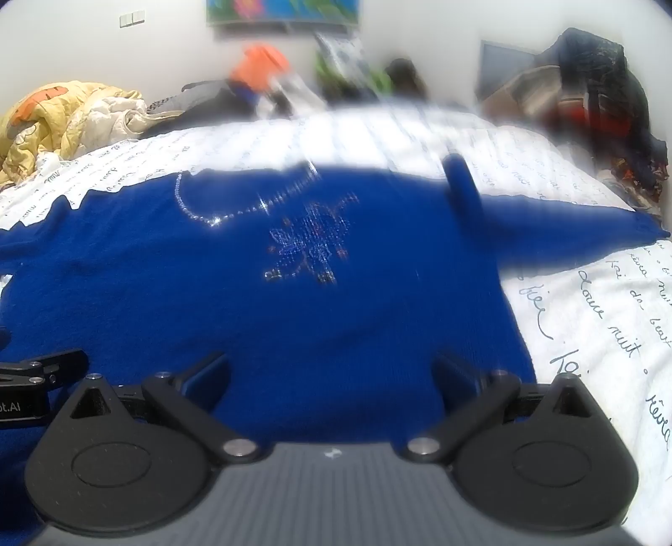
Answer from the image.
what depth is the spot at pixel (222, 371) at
Approximately 10.5cm.
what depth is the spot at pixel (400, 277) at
Approximately 20.6cm.
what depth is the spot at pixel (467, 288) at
Approximately 19.8cm.
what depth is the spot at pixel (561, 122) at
Approximately 109.4cm.
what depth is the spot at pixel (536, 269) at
Approximately 21.6cm.
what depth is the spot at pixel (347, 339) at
Approximately 16.6cm.
